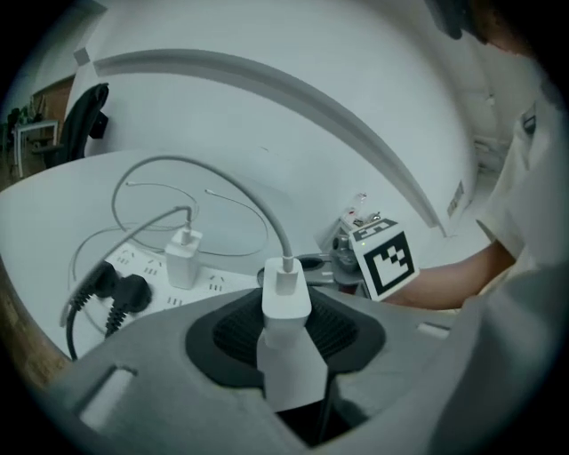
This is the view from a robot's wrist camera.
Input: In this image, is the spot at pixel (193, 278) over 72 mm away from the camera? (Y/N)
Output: Y
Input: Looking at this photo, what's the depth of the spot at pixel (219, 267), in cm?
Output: 21.8 cm
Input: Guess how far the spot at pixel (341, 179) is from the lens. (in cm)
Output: 102.8 cm
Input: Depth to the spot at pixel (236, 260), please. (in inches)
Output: 9.9 in
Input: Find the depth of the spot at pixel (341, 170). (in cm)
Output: 99.6 cm
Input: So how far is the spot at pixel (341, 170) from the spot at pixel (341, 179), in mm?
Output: 74 mm
